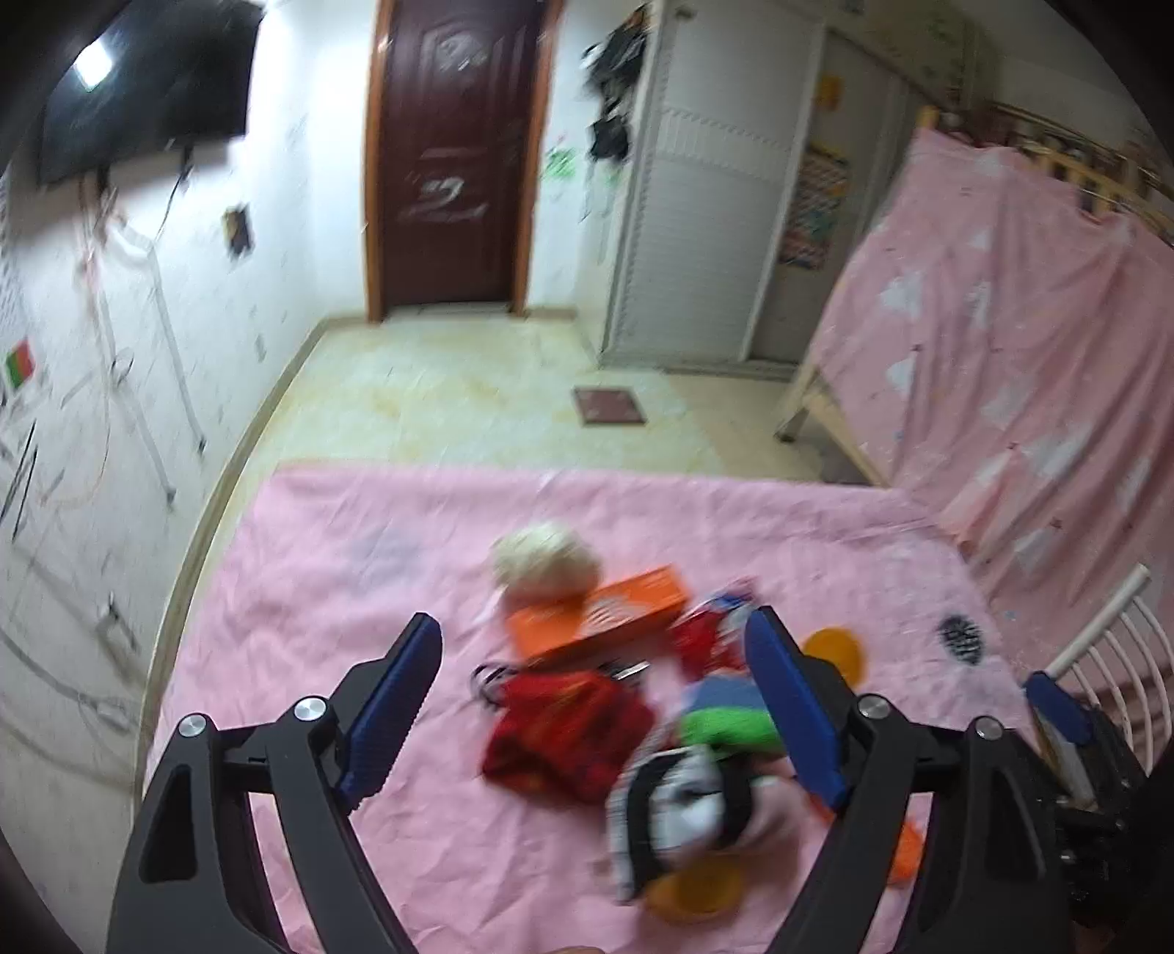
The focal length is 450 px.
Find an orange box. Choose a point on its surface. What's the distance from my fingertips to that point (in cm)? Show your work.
Where the fingertips would meet: at (588, 617), depth ≈ 13.1 cm
Orange box: at (552, 634), depth ≈ 20.4 cm
Forward = object depth - fingertip depth = 20.4 - 13.1 = 7.3 cm
Right of the fingertips ≈ -1.7 cm
Down from the fingertips ≈ 2.8 cm
Distance = √(forward² + right² + down²) = √(7.3² + (-1.7)² + 2.8²) = 8.0 cm
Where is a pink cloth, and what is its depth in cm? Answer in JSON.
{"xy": [336, 555], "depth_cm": 23.7}
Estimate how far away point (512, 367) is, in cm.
197.4
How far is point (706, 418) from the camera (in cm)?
187.6
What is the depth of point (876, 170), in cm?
148.6
